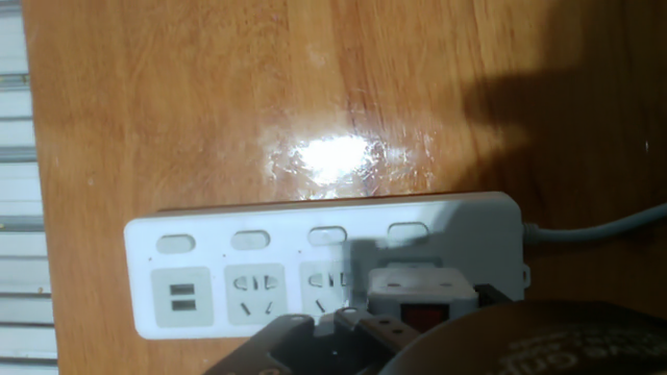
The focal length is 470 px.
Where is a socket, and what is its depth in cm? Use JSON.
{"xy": [253, 280], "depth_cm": 25.5}
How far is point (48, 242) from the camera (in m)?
0.303
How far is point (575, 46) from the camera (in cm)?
25.5
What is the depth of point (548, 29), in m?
0.256
